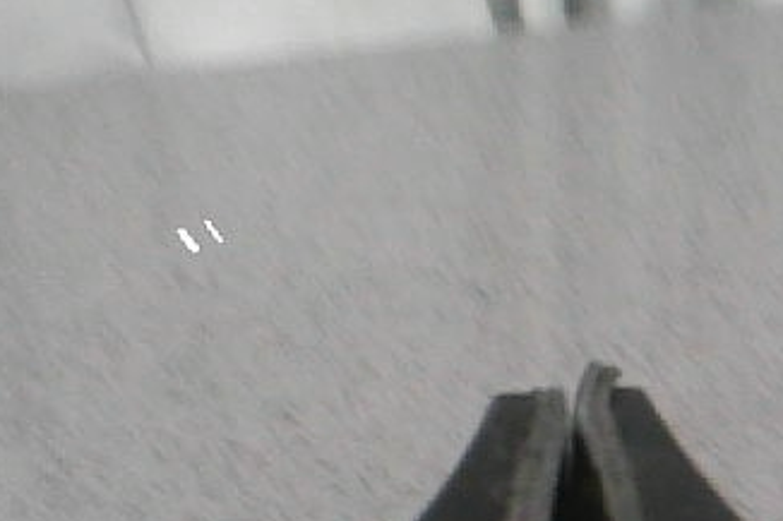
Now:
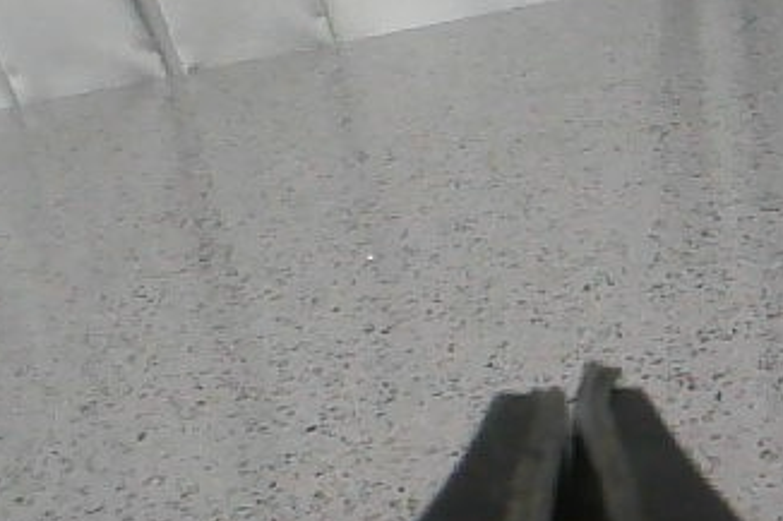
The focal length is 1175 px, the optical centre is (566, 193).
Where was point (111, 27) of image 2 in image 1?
out of view
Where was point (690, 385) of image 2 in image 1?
out of view
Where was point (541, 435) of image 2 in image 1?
on the gripper
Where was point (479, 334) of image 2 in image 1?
out of view
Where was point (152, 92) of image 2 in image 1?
out of view
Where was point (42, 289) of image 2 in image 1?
out of view
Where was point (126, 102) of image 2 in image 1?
out of view
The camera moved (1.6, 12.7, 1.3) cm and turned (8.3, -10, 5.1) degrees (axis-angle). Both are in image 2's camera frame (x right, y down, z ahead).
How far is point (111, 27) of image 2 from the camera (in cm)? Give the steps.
Match in image 1: out of view, so can't triangulate
Depth: about 66.5 cm
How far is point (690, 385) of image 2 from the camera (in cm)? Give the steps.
Match in image 1: out of view, so can't triangulate
Depth: about 28.8 cm
